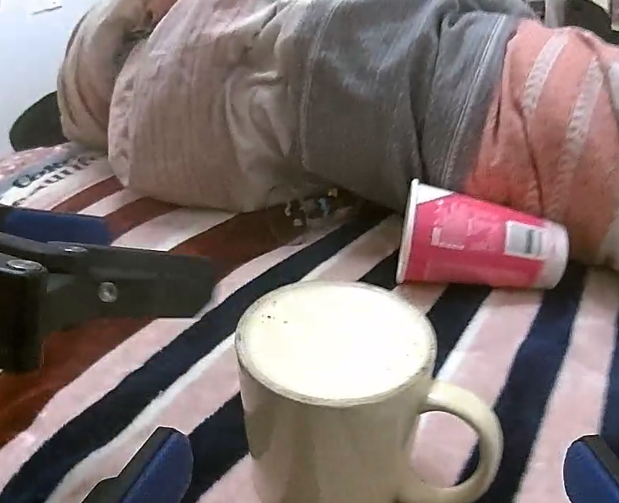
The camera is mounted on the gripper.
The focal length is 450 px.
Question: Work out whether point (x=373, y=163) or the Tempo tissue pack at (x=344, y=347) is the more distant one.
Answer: This photo doesn't show any Tempo tissue pack.

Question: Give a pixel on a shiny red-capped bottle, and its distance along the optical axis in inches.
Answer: There isn't a shiny red-capped bottle in this view.

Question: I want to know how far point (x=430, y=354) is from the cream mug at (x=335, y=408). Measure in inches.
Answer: Point (x=430, y=354) and the cream mug at (x=335, y=408) sit about 1.8 inches from each other.

